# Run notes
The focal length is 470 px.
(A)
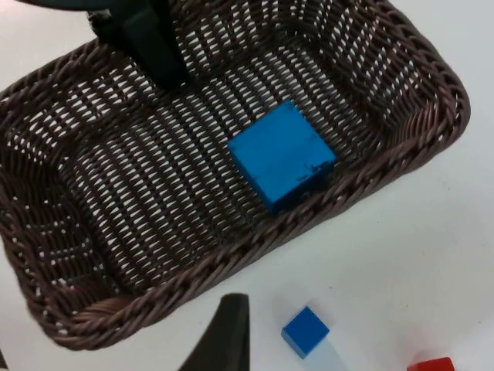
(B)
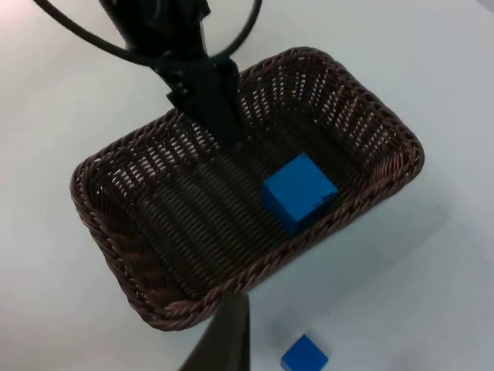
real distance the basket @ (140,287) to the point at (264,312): 12.3 centimetres
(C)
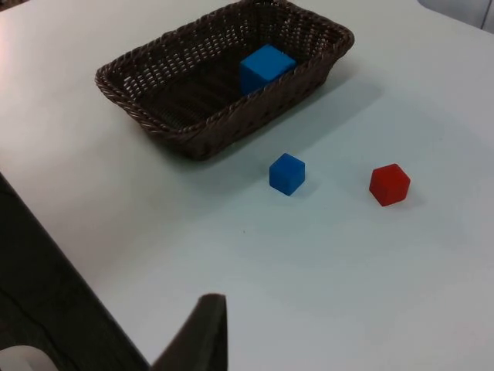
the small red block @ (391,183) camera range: 48.3 centimetres
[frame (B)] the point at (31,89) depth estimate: 56.6 centimetres
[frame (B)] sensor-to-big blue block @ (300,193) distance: 42.0 centimetres
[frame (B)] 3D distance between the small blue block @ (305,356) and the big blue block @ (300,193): 13.9 centimetres
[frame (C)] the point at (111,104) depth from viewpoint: 63.8 centimetres
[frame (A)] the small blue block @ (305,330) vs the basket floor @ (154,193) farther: the basket floor
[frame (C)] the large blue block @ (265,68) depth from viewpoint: 56.3 centimetres
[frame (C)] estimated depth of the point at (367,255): 46.0 centimetres
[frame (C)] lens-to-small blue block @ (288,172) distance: 50.1 centimetres
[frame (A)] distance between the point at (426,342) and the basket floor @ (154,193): 28.5 centimetres
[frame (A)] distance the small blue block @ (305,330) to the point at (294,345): 1.9 centimetres
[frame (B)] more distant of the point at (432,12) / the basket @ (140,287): the point at (432,12)
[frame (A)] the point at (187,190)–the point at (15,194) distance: 15.7 centimetres
